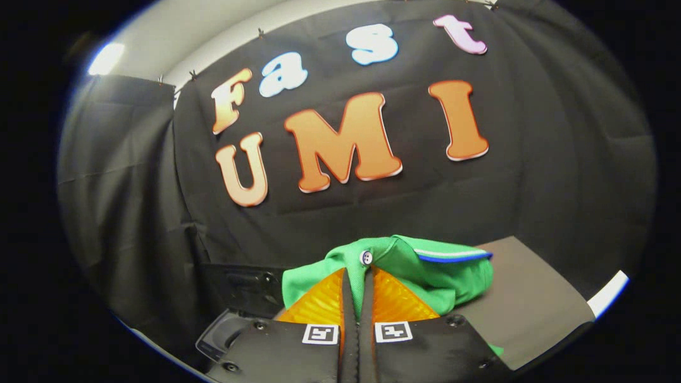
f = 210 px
**Depth-wise, the surface at (249, 192) or the surface at (307, 159): which comes first? Format: JSON**
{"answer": "surface at (307, 159)"}

**Depth estimate for the surface at (230, 175), please. [centimetres] Roughly is fine. Format: JSON**
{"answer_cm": 95}

**Kindly provide the distance between the surface at (489, 226) and the surface at (191, 192). [centimetres] Roughly is fine. Format: JSON**
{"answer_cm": 149}

**What's the z-distance of the surface at (191, 192) from the camera (centimetres)? Roughly is fine. Format: JSON**
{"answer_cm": 100}

